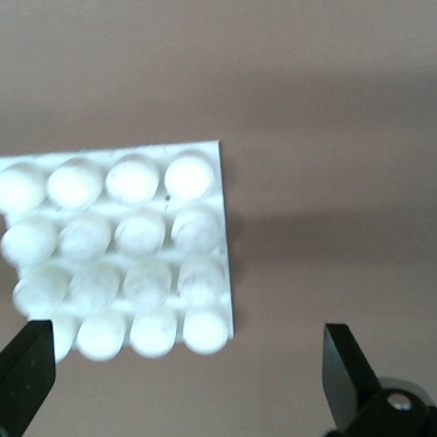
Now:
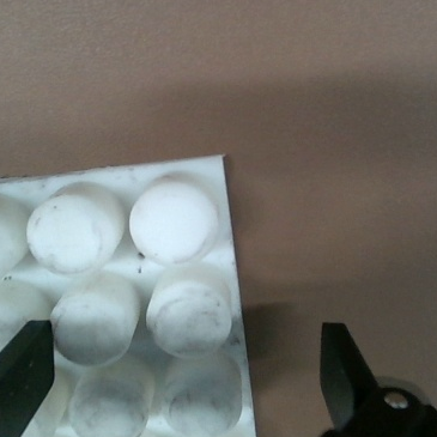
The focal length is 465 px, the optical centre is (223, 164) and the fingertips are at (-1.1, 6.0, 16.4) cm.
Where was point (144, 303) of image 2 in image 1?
[170, 224]
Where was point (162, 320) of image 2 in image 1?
[180, 234]
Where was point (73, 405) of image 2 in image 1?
[126, 282]
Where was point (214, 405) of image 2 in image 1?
[208, 284]
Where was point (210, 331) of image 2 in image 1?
[207, 241]
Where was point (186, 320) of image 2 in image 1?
[194, 234]
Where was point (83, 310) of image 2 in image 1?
[136, 226]
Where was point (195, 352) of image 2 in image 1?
[198, 253]
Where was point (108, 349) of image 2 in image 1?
[149, 249]
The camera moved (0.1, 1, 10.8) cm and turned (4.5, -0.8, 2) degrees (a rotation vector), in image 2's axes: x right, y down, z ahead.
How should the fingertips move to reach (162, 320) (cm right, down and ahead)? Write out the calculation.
In image 1: (180, 234)
Lens distortion: small
With the camera's turn undone = (180, 234) rotated by (-4.5, 0.8, -2) degrees = (189, 273)
Shift in y = 273 − 320 = -47 px
Pixels from centre = 273 − 164 = 109 px
Depth = (focal length × move down − pixels from centre × move ahead) / shift = (465 × 1 − 109 × 10.8) / (-47) = (465 − 1177.2) / (-47) = -712.2 / (-47) = 15.2 cm
Right of the camera = (x − centre x) × depth / focal length = (162 − 223) × 15.2 / 465 = -2.0 cm
Down from the camera = (y − centre y) × depth / focal length = (320 − 164) × 15.2 / 465 = 5.1 cm
Offset = (right, down, depth) − fingertips = (-2.0, 5.1, 15.2) − (-1.1, 6.0, 16.4) = (-0.9, -0.9, -1.2) cm
Would the fingertips close on that exact spot? maybe
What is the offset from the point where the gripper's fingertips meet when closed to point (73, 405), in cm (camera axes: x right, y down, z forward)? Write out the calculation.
In image 1: (126, 282)
Lens distortion: small
With the camera's turn undone = (126, 282) rotated by (-4.5, 0.8, -2) degrees = (135, 325)
Shift in y = 325 − 405 = -80 px
Pixels from centre = 325 − 164 = 161 px
Depth = (focal length × move down − pixels from centre × move ahead) / shift = (465 × 1 − 161 × 10.8) / (-80) = (465 − 1738.8) / (-80) = -1273.8 / (-80) = 15.9 cm
Right of the camera = (x − centre x) × depth / focal length = (73 − 223) × 15.9 / 465 = -5.1 cm
Down from the camera = (y − centre y) × depth / focal length = (405 − 164) × 15.9 / 465 = 8.2 cm
Offset = (right, down, depth) − fingertips = (-5.1, 8.2, 15.9) − (-1.1, 6.0, 16.4) = (-4.0, 2.2, -0.5) cm
Would the fingertips close on that exact spot? no
